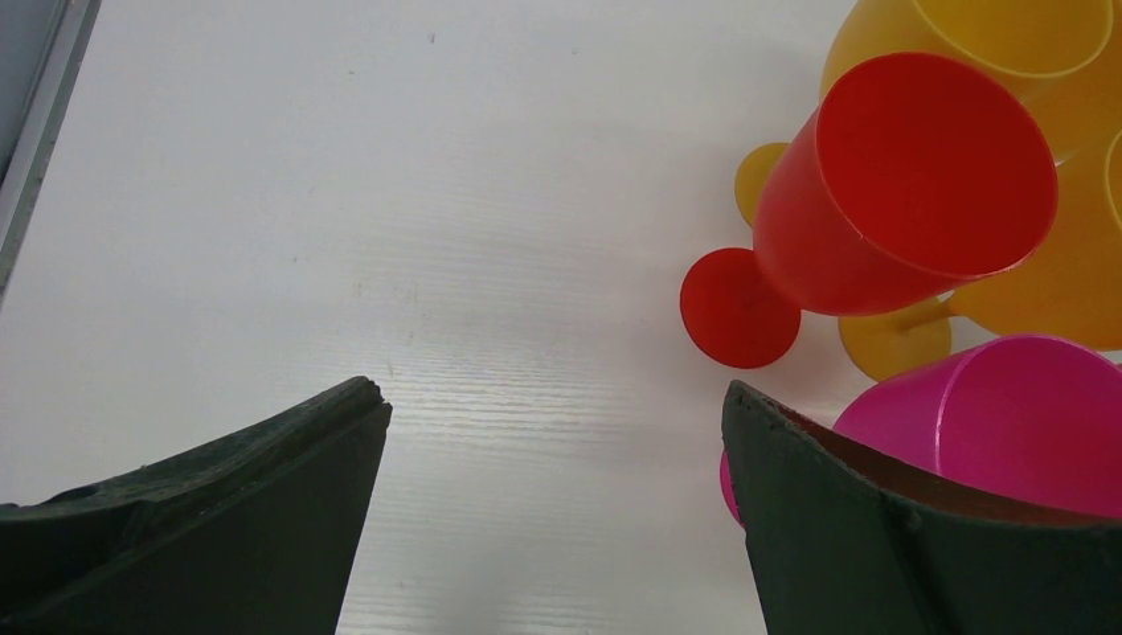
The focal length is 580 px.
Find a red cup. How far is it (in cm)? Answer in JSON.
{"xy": [909, 195], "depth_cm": 22.0}
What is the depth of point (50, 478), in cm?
27.5
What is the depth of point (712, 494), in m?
0.314
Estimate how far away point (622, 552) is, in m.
0.300
